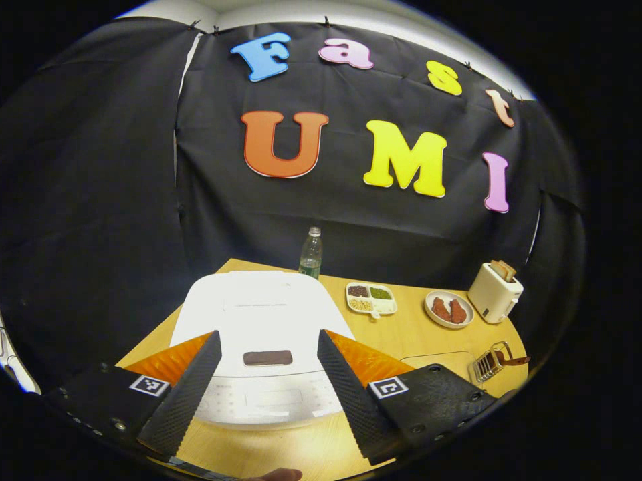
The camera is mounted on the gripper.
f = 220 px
<question>Say which is nearer to the lens: the point at (419, 280) or the point at (311, 91).</question>
<answer>point at (311, 91)</answer>
<question>Give the depth of the point at (414, 114) relative to the camera. Give it in millimetres.</question>
<answer>647</answer>
<question>Estimate the camera's range to the point at (195, 212). Give it in millimetres.</question>
<answer>740</answer>
<question>Depth difference? the point at (338, 268) vs. the point at (315, 178). Give it in millimetres.</question>
<answer>111</answer>
<question>In this picture, how far from the camera is the point at (148, 227) (millimetres)?</question>
<answer>594</answer>
